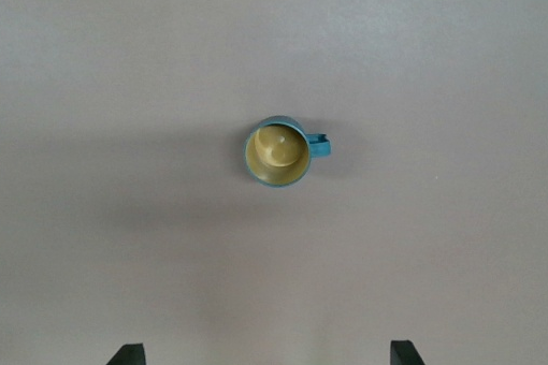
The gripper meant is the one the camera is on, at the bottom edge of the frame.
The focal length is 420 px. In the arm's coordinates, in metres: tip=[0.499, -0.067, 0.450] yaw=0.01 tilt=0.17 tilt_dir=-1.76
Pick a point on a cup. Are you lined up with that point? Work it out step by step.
Cup: at (279, 150)
Going straight down, the gripper lands at: (295, 152)
Offset right in the image: about -0.023 m
Offset up in the image: about 0.002 m
Image right, in the arm's axes = (cos(yaw), sin(yaw)) = (cos(0.01), sin(0.01)) = (1.000, 0.010)
Image up, in the arm's axes = (-sin(yaw), cos(yaw)) = (-0.010, 1.000)
Move = offset right * image right + offset up * image up = -0.023 * (1.000, 0.010) + 0.002 * (-0.010, 1.000) = (-0.023, 0.002) m
New position = tip + move = (0.499, -0.067) + (-0.023, 0.002) = (0.476, -0.065) m
Distance to move = sqrt((-0.023)^2 + 0.002^2) = 0.023 m
Lined up (within 0.02 m)? 0.023 >= 0.02, so no
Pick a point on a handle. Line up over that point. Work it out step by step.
Handle: at (320, 145)
Going straight down, the gripper lands at: (295, 152)
Offset right in the image: about 0.032 m
Offset up in the image: about 0.020 m
Image right, in the arm's axes = (cos(yaw), sin(yaw)) = (cos(0.01), sin(0.01)) = (1.000, 0.010)
Image up, in the arm's axes = (-sin(yaw), cos(yaw)) = (-0.010, 1.000)
Move = offset right * image right + offset up * image up = 0.032 * (1.000, 0.010) + 0.020 * (-0.010, 1.000) = (0.032, 0.020) m
New position = tip + move = (0.499, -0.067) + (0.032, 0.020) = (0.531, -0.047) m
Distance to move = sqrt(0.032^2 + 0.020^2) = 0.038 m
Lined up to begin with (within 0.02 m)? 0.038 >= 0.02, so no
